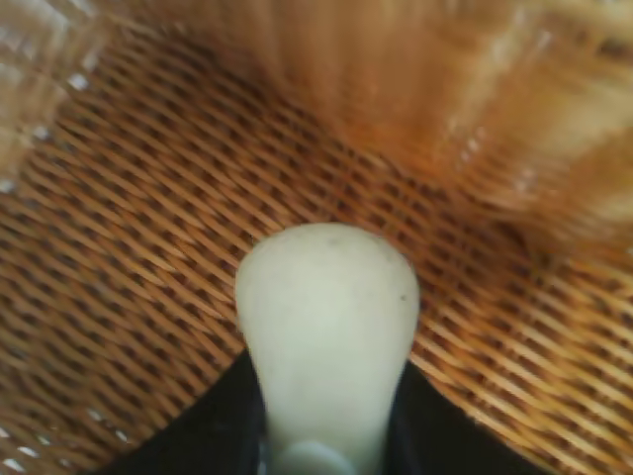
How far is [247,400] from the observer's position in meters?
0.083

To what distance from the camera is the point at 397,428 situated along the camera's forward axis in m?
0.076

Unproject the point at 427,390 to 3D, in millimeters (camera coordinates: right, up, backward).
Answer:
(19, -28, -88)

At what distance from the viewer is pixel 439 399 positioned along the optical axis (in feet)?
0.281

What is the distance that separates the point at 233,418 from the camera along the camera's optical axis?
7.8 cm

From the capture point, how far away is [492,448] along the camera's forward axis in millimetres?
71

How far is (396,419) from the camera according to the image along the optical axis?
7.9 centimetres

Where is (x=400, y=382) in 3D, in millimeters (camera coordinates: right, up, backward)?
(14, -27, -89)

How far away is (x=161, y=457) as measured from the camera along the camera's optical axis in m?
0.066

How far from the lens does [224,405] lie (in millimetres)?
81

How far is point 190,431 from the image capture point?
0.241 feet
